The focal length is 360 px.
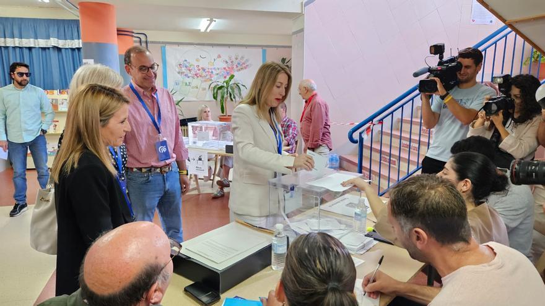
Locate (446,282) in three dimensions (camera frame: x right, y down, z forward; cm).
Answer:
(50, 37, 102)

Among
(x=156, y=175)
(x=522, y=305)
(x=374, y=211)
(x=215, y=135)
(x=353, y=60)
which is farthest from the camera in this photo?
(x=353, y=60)

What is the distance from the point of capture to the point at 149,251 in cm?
81

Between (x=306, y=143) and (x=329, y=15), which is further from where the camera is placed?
(x=329, y=15)

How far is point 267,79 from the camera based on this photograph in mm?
1812

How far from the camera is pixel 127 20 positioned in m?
6.39

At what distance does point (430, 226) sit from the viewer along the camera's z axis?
42.3 inches

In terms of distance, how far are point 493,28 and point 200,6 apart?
437 centimetres

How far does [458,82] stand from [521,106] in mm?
430

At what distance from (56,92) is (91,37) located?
1948 millimetres

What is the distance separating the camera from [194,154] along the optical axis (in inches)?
165

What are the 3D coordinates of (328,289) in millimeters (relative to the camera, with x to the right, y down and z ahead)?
(130, 315, 824)

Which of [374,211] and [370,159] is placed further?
[370,159]

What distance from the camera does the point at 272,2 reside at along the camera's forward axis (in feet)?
16.6

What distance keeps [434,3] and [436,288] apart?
5186 mm

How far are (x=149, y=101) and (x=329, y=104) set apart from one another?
13.3 ft

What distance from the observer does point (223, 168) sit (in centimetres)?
489

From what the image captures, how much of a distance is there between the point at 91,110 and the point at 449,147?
2309mm

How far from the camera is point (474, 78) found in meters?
2.54

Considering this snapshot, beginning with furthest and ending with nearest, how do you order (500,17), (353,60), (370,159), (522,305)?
(353,60), (370,159), (500,17), (522,305)

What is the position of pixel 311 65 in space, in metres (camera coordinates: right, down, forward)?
(0.62, -1.38, 5.62)

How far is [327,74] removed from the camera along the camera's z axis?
567 centimetres

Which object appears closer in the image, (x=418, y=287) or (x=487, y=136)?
(x=418, y=287)
